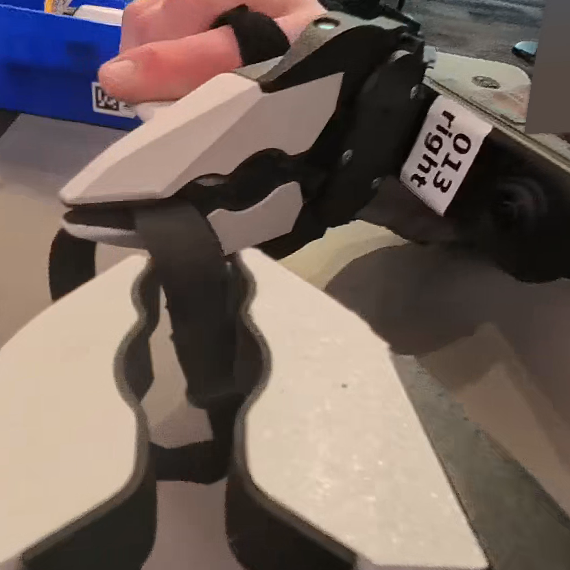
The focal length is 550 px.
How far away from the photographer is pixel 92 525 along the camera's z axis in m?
0.063

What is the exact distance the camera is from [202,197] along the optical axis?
0.568ft

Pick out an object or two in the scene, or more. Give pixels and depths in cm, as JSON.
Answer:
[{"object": "black strap", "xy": [200, 315], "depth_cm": 14.1}, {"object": "blue bin", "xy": [33, 44], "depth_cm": 45.3}]

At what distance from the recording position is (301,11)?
217 millimetres

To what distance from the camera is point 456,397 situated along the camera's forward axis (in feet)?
1.233

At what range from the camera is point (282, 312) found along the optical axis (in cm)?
10.5

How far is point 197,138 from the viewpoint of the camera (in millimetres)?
151

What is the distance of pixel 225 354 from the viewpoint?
14.1cm
